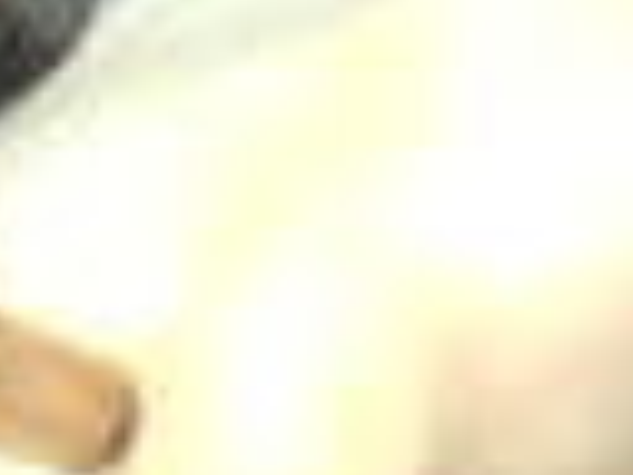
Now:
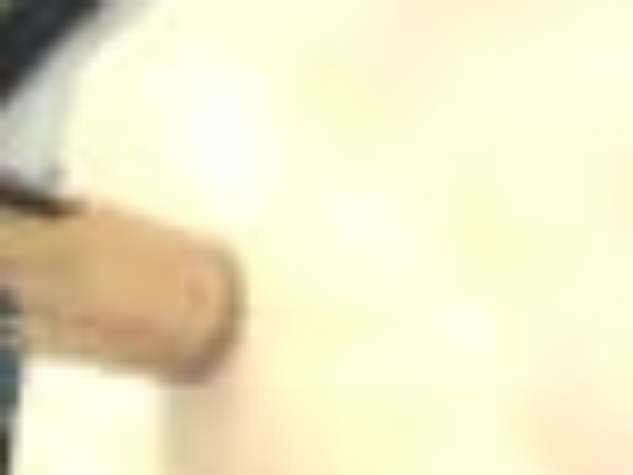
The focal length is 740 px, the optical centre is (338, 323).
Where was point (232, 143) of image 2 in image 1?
[141, 278]
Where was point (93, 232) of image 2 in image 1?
[20, 346]
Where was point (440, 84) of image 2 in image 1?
[310, 258]
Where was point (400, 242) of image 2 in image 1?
[269, 379]
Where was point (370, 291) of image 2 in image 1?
[242, 415]
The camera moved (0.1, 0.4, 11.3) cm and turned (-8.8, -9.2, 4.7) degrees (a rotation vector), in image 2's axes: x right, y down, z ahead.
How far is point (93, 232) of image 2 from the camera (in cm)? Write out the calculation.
Match in image 1: (20, 346)
Lens distortion: too large to triangulate
Depth by eye ~ 40.7 cm
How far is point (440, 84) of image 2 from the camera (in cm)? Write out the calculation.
Match in image 1: (310, 258)
Lens distortion: too large to triangulate
Depth by eye ~ 38.4 cm
